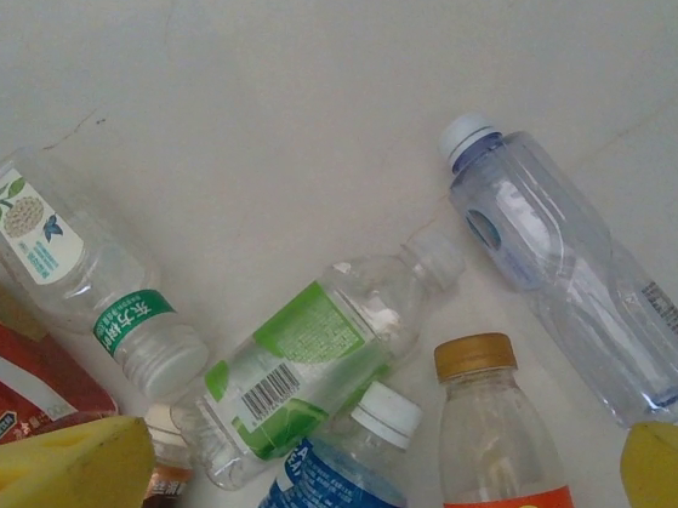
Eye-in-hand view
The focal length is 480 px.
1. Discarding the one that sits higher in the picture, which of the orange NFC bottle at pixel 503,479 or the green-labelled bottle at pixel 303,364 is kept?
A. the green-labelled bottle
B. the orange NFC bottle
B. the orange NFC bottle
2. Pulling the orange NFC bottle at pixel 503,479 to centre it in the picture: is the leading edge its right or left side?
A. right
B. left
B. left
3. If this photo were rotated 90 degrees counterclockwise, would the green-labelled bottle at pixel 303,364 be above or below the orange NFC bottle at pixel 503,479?
A. below
B. above
A. below
